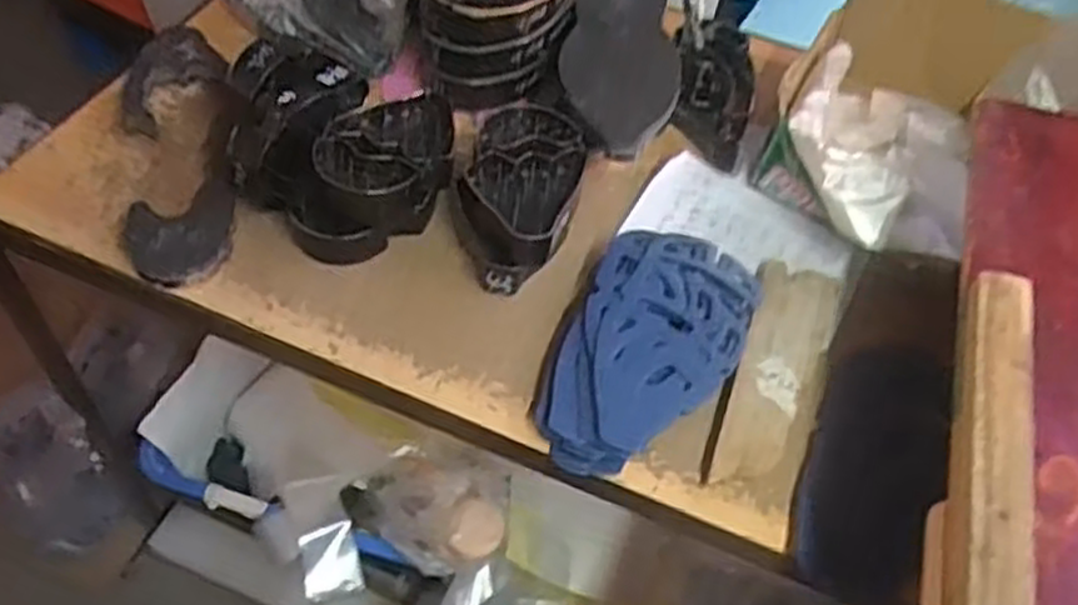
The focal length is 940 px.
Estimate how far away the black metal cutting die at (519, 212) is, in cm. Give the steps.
Edge pixels: (546, 106), (485, 290)
Physical span ~ 17.0 cm
Span in pixels = sqrt((546 - 485)**2 + (290 - 106)**2) = 194 px
Depth = focal length * physical span / span in pixels = 940 * 17.0 / 194 = 82.4 cm
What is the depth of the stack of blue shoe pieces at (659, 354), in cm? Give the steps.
Edge pixels: (708, 241), (567, 472)
Physical span ~ 21.6 cm
Span in pixels = sqrt((708 - 567)**2 + (472 - 241)**2) = 271 px
Depth = focal length * physical span / span in pixels = 940 * 21.6 / 271 = 74.9 cm
